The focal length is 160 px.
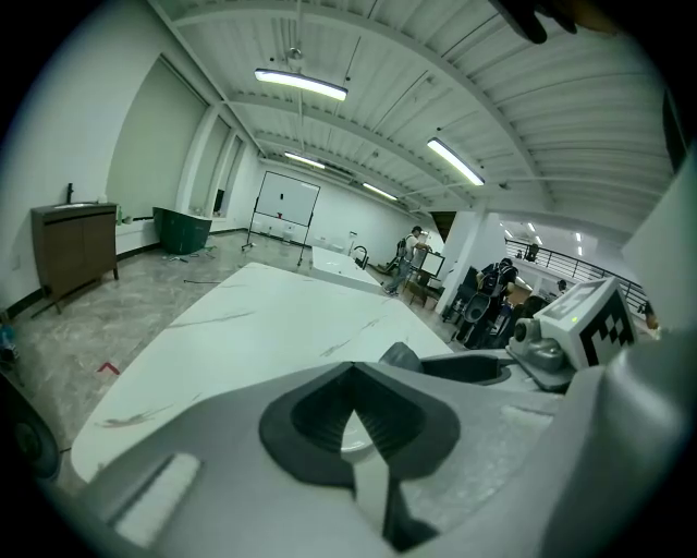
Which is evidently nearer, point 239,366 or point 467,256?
point 239,366

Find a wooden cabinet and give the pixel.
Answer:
[71, 242]

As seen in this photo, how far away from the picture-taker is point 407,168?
3.274 m

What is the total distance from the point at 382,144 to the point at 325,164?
240.5 cm

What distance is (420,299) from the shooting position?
13.298 ft

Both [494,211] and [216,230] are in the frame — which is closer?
[494,211]

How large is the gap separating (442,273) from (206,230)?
17.454 ft

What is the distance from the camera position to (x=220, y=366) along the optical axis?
0.186m

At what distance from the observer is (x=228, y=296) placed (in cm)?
34.6

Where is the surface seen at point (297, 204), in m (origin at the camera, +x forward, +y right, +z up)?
(3.275, -1.117, 1.614)

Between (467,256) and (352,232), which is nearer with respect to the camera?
(467,256)

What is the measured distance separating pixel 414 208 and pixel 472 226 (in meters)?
2.034

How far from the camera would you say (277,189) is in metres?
3.072

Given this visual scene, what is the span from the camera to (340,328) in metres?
0.406

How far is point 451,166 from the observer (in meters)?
2.473

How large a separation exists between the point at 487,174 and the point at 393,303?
3.312m

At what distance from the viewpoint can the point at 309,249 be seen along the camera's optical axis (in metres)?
5.102

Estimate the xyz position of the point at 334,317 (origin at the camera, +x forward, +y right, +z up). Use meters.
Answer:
(0.449, -0.041, -0.109)
